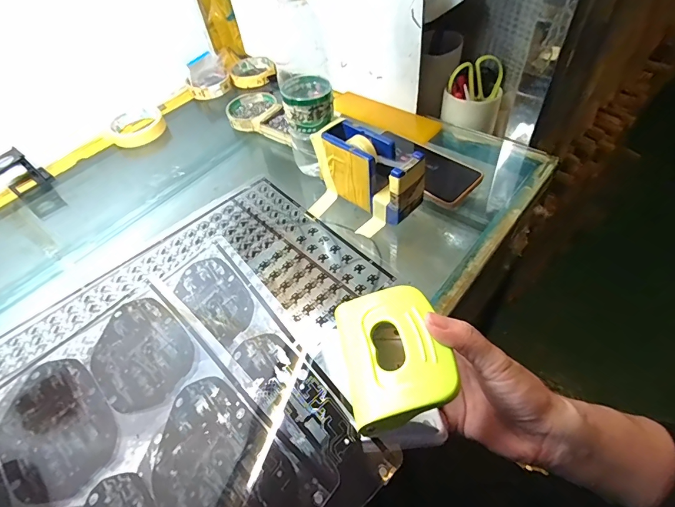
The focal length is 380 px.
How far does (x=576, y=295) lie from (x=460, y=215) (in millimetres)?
920

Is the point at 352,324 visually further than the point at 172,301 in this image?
No

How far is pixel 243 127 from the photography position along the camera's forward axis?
2.064 feet

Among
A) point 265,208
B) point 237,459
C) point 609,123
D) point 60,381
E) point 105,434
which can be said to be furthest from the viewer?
point 609,123

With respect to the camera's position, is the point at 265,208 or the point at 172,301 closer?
the point at 172,301

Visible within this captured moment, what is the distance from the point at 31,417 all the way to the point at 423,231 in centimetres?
58.9

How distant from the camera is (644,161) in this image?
111.8 cm

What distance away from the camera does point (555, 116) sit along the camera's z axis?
0.56 m

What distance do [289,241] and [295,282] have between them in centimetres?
6.3

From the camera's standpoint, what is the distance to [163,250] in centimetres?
47.2

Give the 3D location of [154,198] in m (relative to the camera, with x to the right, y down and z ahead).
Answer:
(-0.390, -0.118, 0.813)

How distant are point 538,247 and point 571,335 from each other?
31.6 centimetres

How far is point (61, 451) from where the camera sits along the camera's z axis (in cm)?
32.7

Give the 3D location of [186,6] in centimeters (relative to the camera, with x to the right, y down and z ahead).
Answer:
(-27.8, -45.3, 70.4)

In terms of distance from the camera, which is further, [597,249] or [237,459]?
[597,249]

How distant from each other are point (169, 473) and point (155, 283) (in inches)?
8.48

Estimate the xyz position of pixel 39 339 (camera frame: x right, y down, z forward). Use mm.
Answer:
(-317, 91, 405)

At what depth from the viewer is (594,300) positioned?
1317 millimetres

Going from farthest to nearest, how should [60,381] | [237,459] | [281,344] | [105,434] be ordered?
[60,381] > [105,434] > [281,344] > [237,459]

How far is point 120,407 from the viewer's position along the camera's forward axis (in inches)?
13.35

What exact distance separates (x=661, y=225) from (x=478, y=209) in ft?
3.21

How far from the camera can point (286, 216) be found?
1.592ft

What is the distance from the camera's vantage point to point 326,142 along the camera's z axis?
45.0 centimetres
